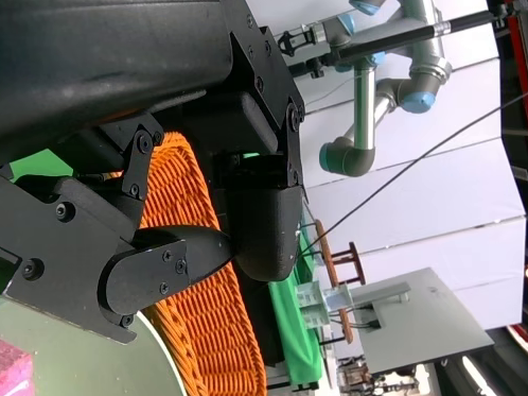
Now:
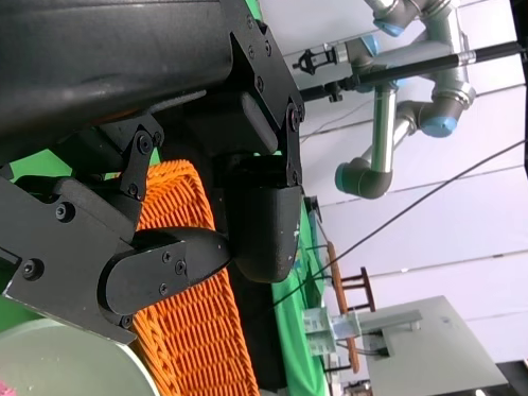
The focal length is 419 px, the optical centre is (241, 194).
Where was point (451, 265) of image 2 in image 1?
[435, 238]
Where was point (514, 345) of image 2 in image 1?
[498, 312]
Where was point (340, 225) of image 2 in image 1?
[326, 203]
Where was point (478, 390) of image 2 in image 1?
[466, 357]
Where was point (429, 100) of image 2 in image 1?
[407, 77]
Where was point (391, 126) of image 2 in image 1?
[372, 104]
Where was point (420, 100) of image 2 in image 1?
[398, 77]
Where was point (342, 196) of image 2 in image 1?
[328, 177]
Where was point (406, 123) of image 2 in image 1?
[386, 101]
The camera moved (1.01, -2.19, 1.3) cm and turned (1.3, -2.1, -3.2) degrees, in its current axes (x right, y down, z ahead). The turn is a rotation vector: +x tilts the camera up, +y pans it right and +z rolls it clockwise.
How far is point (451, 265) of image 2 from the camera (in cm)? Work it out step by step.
In image 1: (435, 238)
Lens distortion: small
Corrected for the turn = (435, 238) rotated by (-1.3, 2.1, 3.2) degrees = (451, 260)
Parallax in y = 260 − 265 = -5 px, too small to triangulate
Depth by eye ≈ 188.8 cm
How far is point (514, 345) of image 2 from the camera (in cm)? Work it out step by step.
In image 1: (498, 312)
Lens distortion: too large to triangulate
Depth by eye ≈ 204.5 cm
